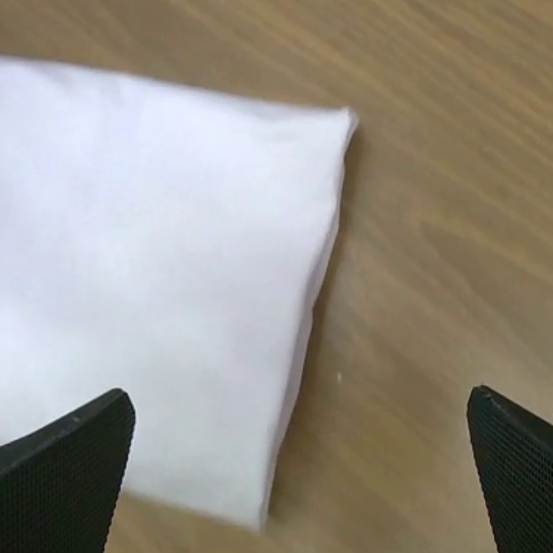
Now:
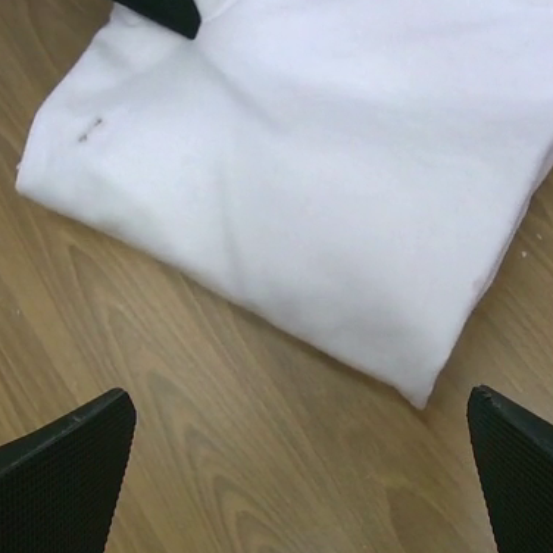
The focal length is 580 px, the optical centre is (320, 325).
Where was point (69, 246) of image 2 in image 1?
out of view
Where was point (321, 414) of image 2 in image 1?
out of view
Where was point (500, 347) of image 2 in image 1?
[336, 468]
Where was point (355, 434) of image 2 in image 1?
out of view
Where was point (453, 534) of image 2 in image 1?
out of view
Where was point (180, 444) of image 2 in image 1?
out of view
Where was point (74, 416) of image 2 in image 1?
on the gripper
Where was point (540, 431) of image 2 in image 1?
on the gripper
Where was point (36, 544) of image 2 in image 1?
on the gripper
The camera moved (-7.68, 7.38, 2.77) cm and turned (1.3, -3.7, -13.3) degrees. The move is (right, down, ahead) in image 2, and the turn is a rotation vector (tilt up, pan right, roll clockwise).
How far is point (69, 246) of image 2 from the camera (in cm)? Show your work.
In image 1: out of view, so can't triangulate
Depth by eye ≈ 32.7 cm
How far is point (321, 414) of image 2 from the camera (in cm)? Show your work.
In image 1: out of view, so can't triangulate
Depth by eye ≈ 28.6 cm
